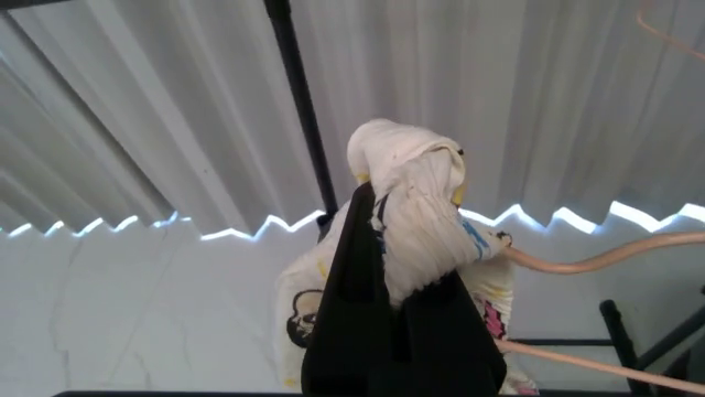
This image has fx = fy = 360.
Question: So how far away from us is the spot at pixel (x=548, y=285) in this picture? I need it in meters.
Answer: 1.231 meters

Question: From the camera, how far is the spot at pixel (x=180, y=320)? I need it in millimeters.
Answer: 1364 millimeters

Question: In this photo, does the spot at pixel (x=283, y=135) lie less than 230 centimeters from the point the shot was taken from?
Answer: yes

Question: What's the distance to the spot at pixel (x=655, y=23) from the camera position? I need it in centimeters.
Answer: 84.9 centimeters

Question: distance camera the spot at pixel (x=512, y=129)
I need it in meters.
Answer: 1.133 meters

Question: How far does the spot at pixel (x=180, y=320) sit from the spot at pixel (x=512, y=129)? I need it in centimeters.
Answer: 137.1 centimeters

